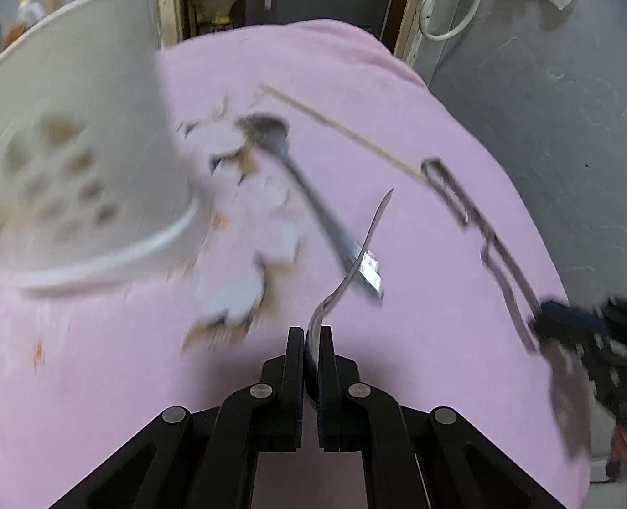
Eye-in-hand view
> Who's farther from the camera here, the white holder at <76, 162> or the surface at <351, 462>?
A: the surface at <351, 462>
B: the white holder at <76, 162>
A
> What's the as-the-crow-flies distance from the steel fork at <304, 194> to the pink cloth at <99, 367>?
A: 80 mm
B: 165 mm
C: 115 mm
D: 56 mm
B
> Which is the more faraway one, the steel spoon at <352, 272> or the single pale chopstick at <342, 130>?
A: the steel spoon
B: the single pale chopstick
B
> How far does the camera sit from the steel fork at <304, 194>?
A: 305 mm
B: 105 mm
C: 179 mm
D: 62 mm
C
